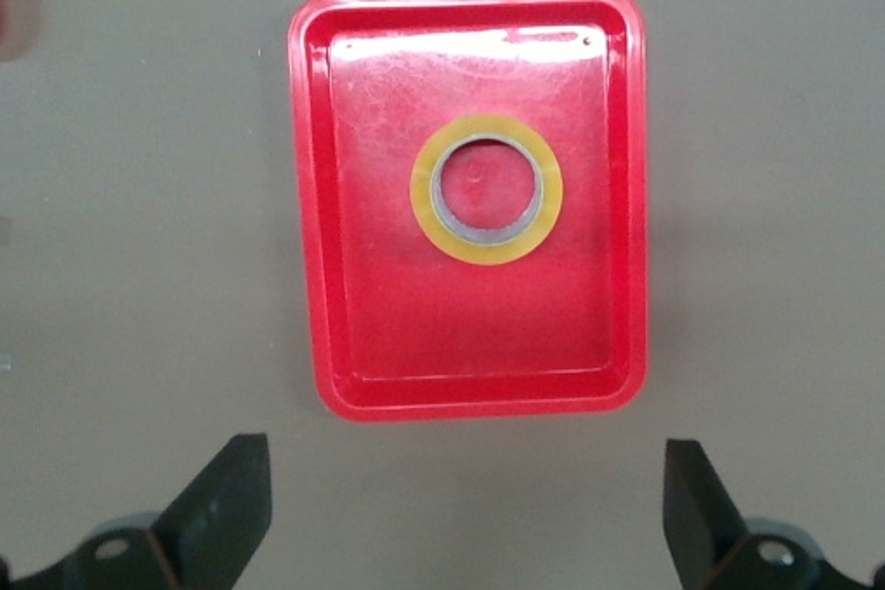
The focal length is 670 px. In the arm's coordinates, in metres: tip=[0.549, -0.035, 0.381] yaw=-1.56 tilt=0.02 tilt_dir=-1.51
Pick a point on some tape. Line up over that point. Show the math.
Tape: at (488, 247)
Where the gripper would land: (490, 236)
Offset right in the image ≈ -0.001 m
Offset up in the image ≈ -0.006 m
Image right, in the arm's axes = (cos(yaw), sin(yaw)) = (cos(-1.56), sin(-1.56)) = (0.011, -1.000)
Image up, in the arm's axes = (-sin(yaw), cos(yaw)) = (1.000, 0.011)
Move = offset right × image right + offset up × image up = -0.001 × (0.011, -1.000) + (-0.006) × (1.000, 0.011) = (-0.006, 0.001) m
Target = tip + move = (0.549, -0.035) + (-0.006, 0.001) = (0.543, -0.034) m
Distance to move = √((-0.006)² + 0.001²) = 0.006 m
Lined up already (within 0.02 m)? 0.006 < 0.02, so yes
